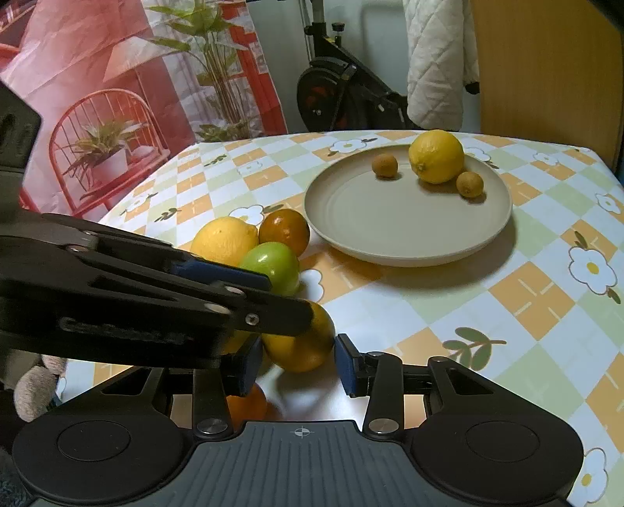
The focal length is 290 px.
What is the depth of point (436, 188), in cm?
26.5
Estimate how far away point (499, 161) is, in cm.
28.6
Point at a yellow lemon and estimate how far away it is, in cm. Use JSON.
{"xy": [436, 153], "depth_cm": 23.7}
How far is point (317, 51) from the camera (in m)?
1.017
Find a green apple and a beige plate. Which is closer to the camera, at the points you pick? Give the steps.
Green apple: pixel (272, 259), depth ≈ 19.8 cm
Beige plate: pixel (397, 222), depth ≈ 24.7 cm
Comparison: 19.8 < 24.7
Closer: green apple
